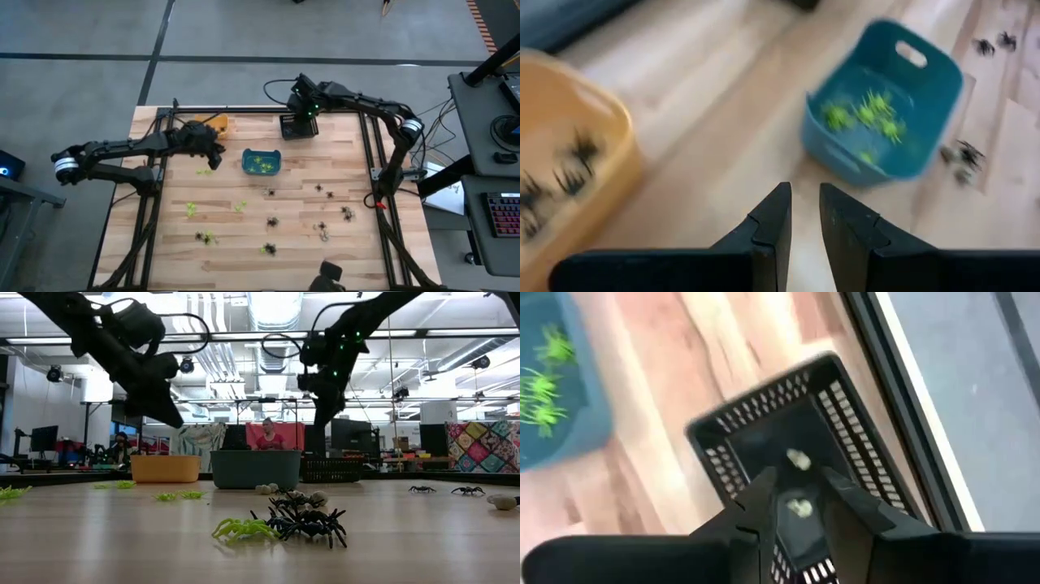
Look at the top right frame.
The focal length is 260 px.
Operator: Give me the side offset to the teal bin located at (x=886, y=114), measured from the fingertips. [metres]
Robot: 0.097 m right
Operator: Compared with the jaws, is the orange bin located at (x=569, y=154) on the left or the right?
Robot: left
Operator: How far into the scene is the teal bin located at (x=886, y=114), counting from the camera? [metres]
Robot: approx. 0.271 m
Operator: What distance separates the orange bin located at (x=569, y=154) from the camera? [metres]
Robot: approx. 0.195 m
